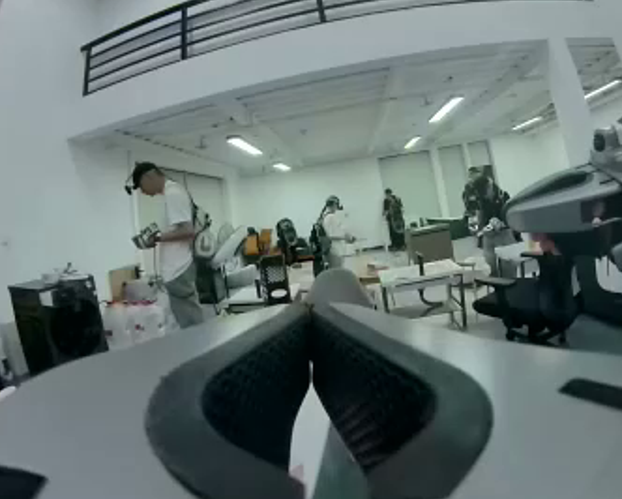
Tell me the distance from the viewpoint to the spot at (113, 90).
Around 7.7 feet
Could you work out the distance between the spot at (141, 218) and the spot at (207, 282)?
Around 4.9 feet
depth of the spot at (186, 87)
Around 7.3 feet
